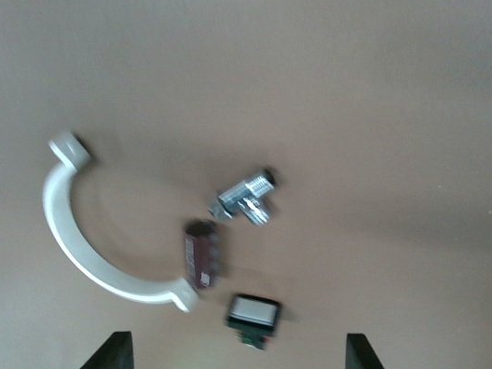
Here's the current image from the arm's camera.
Moving the white curved plastic clip toward the metal fitting: is that a move to the left or to the right in this view? right
Quick one: down or up in the image to get the gripper lined up with the metal fitting? up
Based on this camera view, which vertical direction (up or down) moves the gripper away from the white curved plastic clip? down
